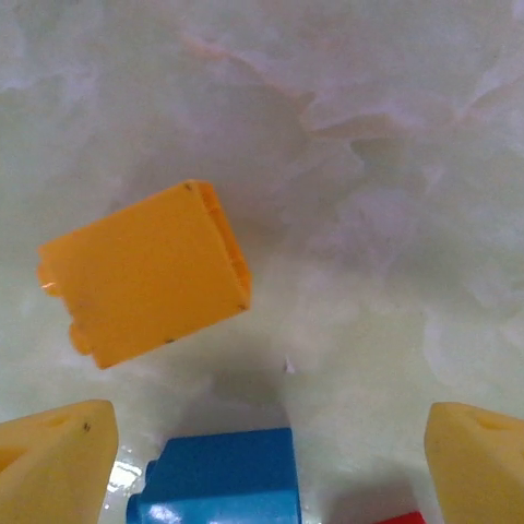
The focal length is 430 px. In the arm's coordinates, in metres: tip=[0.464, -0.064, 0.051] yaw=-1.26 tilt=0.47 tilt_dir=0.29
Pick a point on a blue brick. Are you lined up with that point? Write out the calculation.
Blue brick: pixel (216, 475)
Where the gripper would land: (269, 355)
Gap right in the picture ~ -0.013 m
Gap up in the picture ~ -0.025 m
Picture right, in the arm's axes = (cos(yaw), sin(yaw)) = (cos(-1.26), sin(-1.26)) = (0.306, -0.952)
Picture up, in the arm's axes = (-sin(yaw), cos(yaw)) = (0.952, 0.306)
Move = gap right * picture right + gap up * picture up = -0.013 * (0.306, -0.952) + (-0.025) * (0.952, 0.306) = (-0.028, 0.005) m
Goal = tip + move = (0.464, -0.064) + (-0.028, 0.005) = (0.436, -0.059) m
Distance to move = sqrt((-0.028)**2 + 0.005**2) = 0.028 m
Lined up (within 0.02 m)? 0.028 >= 0.02, so no
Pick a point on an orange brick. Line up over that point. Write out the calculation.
Orange brick: pixel (146, 274)
Where the gripper would land: (269, 355)
Gap right in the picture ~ -0.031 m
Gap up in the picture ~ 0.026 m
Picture right, in the arm's axes = (cos(yaw), sin(yaw)) = (cos(-1.26), sin(-1.26)) = (0.306, -0.952)
Picture up, in the arm's axes = (-sin(yaw), cos(yaw)) = (0.952, 0.306)
Move = gap right * picture right + gap up * picture up = -0.031 * (0.306, -0.952) + 0.026 * (0.952, 0.306) = (0.015, 0.037) m
Goal = tip + move = (0.464, -0.064) + (0.015, 0.037) = (0.479, -0.027) m
Distance to move = sqrt(0.015**2 + 0.037**2) = 0.040 m
Lined up before moving (within 0.02 m)? 0.040 >= 0.02, so no
